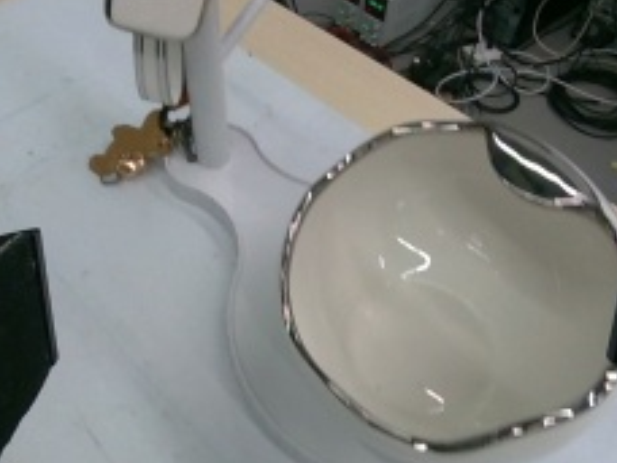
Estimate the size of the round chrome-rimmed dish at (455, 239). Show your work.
Physical size ≈ 12.4 cm
Edge pixels: (360, 149), (560, 429)
Apparent size = √((560 - 360)² + (429 - 149)²) = 344 px
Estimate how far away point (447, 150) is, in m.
0.235
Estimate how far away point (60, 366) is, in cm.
28.4
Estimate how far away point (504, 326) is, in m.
0.243
